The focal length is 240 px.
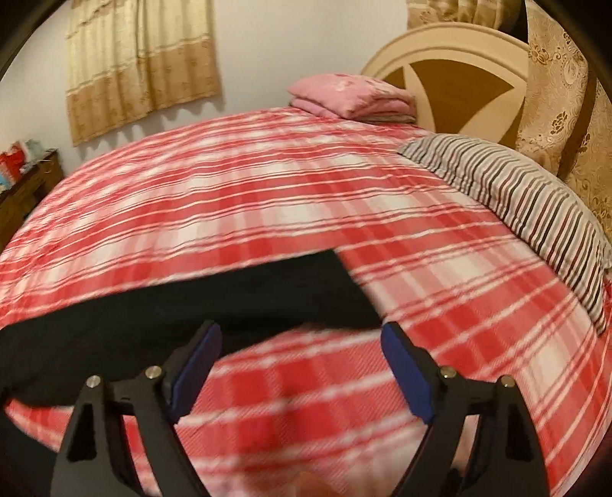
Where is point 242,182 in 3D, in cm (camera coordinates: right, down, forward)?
(-10.9, -15.4, 43.2)

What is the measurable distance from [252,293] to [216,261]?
79mm

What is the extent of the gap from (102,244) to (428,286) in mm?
521

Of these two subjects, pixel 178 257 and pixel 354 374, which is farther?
pixel 178 257

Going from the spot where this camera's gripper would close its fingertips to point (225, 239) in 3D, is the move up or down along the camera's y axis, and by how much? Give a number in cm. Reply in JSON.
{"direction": "up", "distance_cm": 6.7}

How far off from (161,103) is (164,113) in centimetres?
12.8

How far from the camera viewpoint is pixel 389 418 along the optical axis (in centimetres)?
13.5

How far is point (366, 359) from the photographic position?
0.178m

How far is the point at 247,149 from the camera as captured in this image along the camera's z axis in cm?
58.3

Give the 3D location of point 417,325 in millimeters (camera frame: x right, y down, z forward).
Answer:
(114, 61, 198)

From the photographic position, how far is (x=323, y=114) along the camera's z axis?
0.840m

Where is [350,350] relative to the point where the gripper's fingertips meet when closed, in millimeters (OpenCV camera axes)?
(44, 39, 59)

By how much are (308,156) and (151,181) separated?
0.398 metres

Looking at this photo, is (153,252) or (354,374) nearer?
(354,374)

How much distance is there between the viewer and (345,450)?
12.2 centimetres

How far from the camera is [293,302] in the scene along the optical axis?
0.231m

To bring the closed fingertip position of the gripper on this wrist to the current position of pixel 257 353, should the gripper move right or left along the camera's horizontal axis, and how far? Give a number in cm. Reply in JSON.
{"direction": "left", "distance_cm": 3.7}

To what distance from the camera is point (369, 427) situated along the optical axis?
0.132 meters

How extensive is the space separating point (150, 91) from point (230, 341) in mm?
2212

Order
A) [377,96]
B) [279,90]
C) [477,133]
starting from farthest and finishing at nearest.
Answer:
[279,90] > [377,96] > [477,133]

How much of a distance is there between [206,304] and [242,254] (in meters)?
0.086

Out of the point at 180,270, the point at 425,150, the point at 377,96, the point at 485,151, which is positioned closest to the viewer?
the point at 180,270

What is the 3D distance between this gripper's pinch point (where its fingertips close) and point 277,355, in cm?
7.7

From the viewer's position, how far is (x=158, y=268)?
0.279m

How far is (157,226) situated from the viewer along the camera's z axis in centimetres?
34.6

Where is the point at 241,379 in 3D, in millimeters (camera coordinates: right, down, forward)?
(-47, 98, 175)

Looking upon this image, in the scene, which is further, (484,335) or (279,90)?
(279,90)
